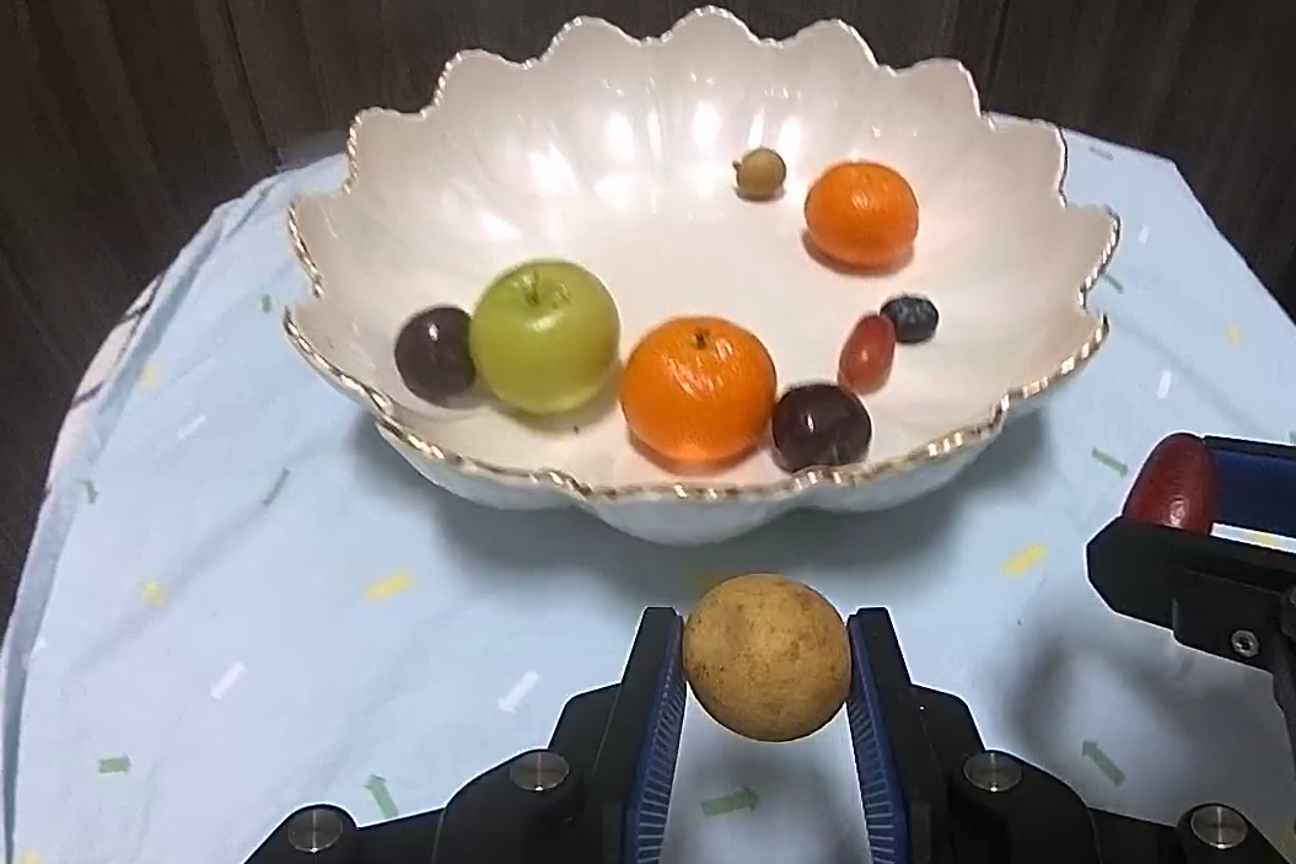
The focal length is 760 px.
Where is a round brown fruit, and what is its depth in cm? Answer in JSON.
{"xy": [762, 637], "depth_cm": 10.7}
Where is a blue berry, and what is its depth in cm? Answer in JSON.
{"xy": [912, 316], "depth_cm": 26.8}
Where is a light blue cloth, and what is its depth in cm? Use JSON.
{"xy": [257, 621], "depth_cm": 19.0}
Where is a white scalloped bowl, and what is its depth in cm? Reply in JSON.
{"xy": [598, 155], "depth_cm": 32.7}
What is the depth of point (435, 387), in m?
0.225
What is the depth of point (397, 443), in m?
0.158
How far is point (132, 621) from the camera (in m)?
0.181
